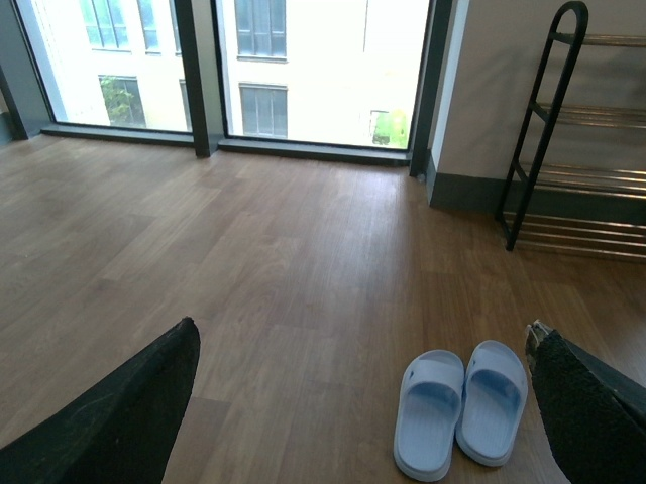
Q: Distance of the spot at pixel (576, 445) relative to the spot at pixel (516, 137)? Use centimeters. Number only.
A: 121.5
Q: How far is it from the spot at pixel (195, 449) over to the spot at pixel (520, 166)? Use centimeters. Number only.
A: 103.1
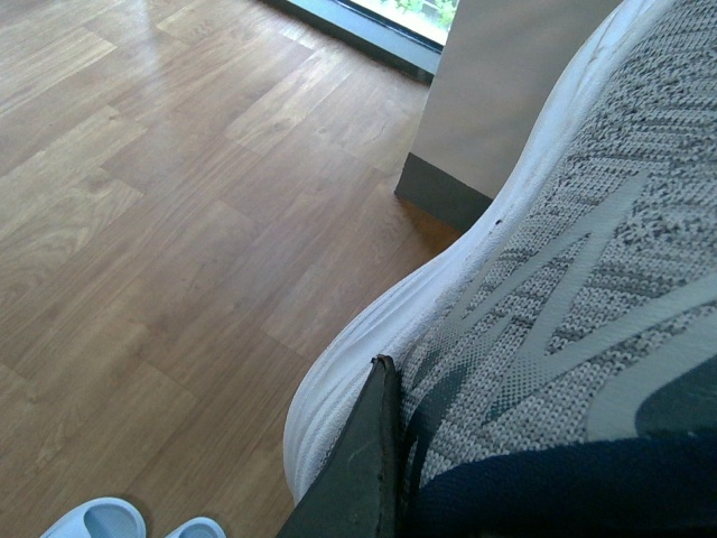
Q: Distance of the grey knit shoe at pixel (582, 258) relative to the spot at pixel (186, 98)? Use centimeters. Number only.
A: 98.6
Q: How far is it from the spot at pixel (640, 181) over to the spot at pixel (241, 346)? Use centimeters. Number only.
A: 62.8
